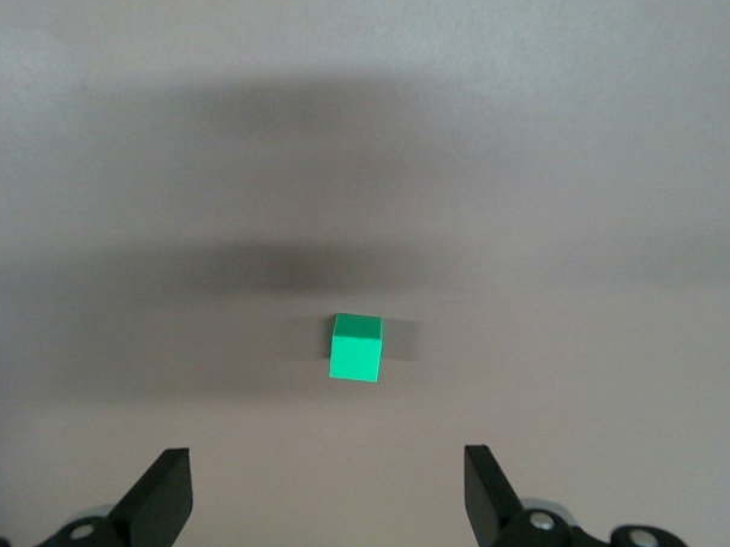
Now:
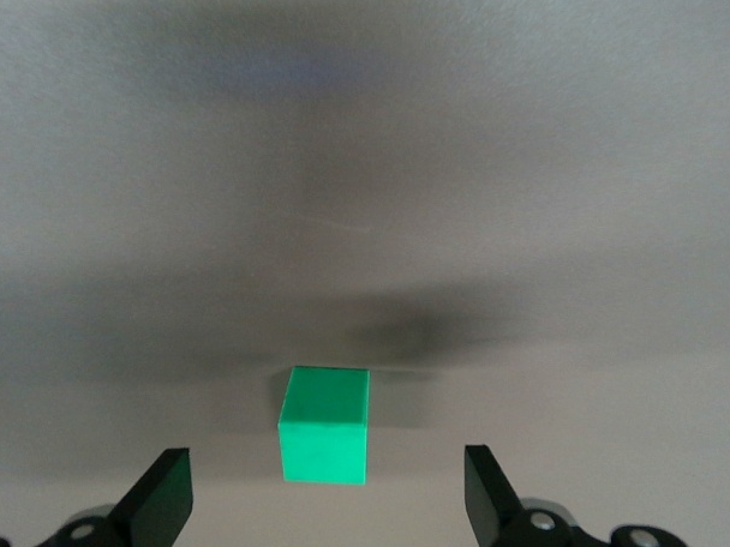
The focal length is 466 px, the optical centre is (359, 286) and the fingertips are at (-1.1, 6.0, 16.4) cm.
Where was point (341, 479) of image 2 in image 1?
[363, 377]
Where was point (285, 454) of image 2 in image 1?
[332, 356]
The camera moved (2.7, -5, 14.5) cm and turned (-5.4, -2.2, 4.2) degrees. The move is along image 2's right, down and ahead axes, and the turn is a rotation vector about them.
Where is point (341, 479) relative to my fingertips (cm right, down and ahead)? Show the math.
In image 1: (363, 377)
Lens distortion: small
Without the rotation = (363, 377) rotated by (5.4, 2.2, -4.2) degrees = (386, 331)
Parallax in y = 331 - 479 = -148 px
Pixels from centre = 331 - 286 = 45 px
Depth = (focal length · move down - pixels from centre · move ahead) / parallax = (466 · (-5) - 45 · 14.5) / (-148) = (-2330 - 652.5) / (-148) = -2982.5 / (-148) = 20.2 cm
Right of the camera = (x - centre x) · depth / focal length = (341 - 359) · 20.2 / 466 = -0.8 cm
Down from the camera = (y - centre y) · depth / focal length = (479 - 286) · 20.2 / 466 = 8.4 cm
Offset = (right, down, depth) - fingertips = (-0.8, 8.4, 20.2) - (-1.1, 6.0, 16.4) = (0.3, 2.4, 3.8) cm
Would the fingertips close on that exact spot? no
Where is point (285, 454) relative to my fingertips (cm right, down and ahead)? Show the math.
In image 1: (332, 356)
Lens distortion: small
Without the rotation = (332, 356) rotated by (5.4, 2.2, -4.2) degrees = (354, 313)
Parallax in y = 313 - 454 = -141 px
Pixels from centre = 313 - 286 = 27 px
Depth = (focal length · move down - pixels from centre · move ahead) / parallax = (466 · (-5) - 27 · 14.5) / (-141) = (-2330 - 391.5) / (-141) = -2721.5 / (-141) = 19.3 cm
Right of the camera = (x - centre x) · depth / focal length = (285 - 359) · 19.3 / 466 = -3.1 cm
Down from the camera = (y - centre y) · depth / focal length = (454 - 286) · 19.3 / 466 = 7.0 cm
Offset = (right, down, depth) - fingertips = (-3.1, 7.0, 19.3) - (-1.1, 6.0, 16.4) = (-2.0, 1.0, 2.9) cm
Would the fingertips close on that exact spot? no
